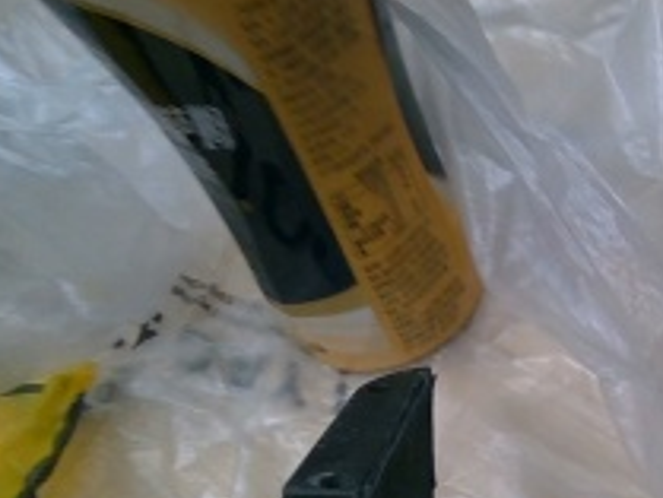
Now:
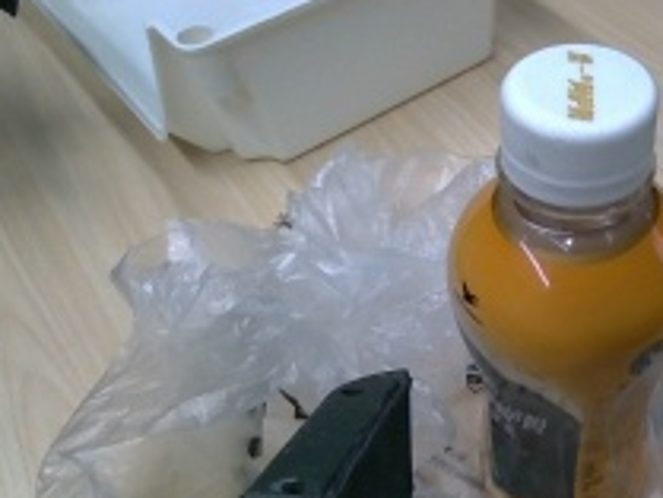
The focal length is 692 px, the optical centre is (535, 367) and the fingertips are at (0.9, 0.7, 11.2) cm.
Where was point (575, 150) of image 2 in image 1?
out of view
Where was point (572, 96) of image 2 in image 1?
out of view
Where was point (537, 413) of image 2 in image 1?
[198, 98]
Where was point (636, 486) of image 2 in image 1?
[458, 261]
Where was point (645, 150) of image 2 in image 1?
out of view
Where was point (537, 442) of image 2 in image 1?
[244, 171]
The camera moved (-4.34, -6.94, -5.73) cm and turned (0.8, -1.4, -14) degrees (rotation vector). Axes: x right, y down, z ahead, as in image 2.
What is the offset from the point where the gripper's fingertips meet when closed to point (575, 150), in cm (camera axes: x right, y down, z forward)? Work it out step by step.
Match in image 1: out of view, so can't triangulate
Estimated depth ~ 12.3 cm
Right of the camera = (x - centre x) * depth / focal length = (575 - 535) * 12.3 / 692 = 0.7 cm
Down from the camera = (y - centre y) * depth / focal length = (150 - 367) * 12.3 / 692 = -3.9 cm
From the fingertips = (right, down, depth) - fingertips = (0.7, -3.9, 12.3) - (0.9, 0.7, 11.2) = (-0.2, -4.6, 1.1) cm
Between the fingers? no
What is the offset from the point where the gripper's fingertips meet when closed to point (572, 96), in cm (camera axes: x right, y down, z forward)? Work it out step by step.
Match in image 1: out of view, so can't triangulate
Estimated depth ~ 12.5 cm
Right of the camera = (x - centre x) * depth / focal length = (572 - 535) * 12.5 / 692 = 0.7 cm
Down from the camera = (y - centre y) * depth / focal length = (96 - 367) * 12.5 / 692 = -4.9 cm
From the fingertips = (right, down, depth) - fingertips = (0.7, -4.9, 12.5) - (0.9, 0.7, 11.2) = (-0.2, -5.6, 1.3) cm
Between the fingers? no
